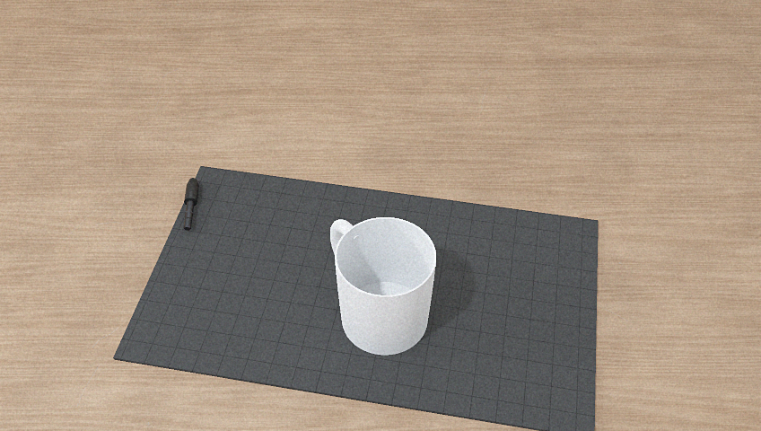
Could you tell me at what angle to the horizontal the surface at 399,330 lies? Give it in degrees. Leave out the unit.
88
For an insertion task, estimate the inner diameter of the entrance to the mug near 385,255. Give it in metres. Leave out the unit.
0.069
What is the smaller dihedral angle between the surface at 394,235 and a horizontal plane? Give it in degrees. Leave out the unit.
89
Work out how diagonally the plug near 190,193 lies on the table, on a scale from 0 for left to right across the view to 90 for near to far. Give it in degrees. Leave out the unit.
87
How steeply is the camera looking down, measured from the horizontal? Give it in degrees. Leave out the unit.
49
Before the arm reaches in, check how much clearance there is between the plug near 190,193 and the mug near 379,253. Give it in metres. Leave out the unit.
0.130
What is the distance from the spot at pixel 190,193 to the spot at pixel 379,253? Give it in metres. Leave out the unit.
0.186
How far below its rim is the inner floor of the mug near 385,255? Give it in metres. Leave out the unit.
0.074
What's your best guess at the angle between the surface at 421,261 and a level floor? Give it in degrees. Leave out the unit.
88
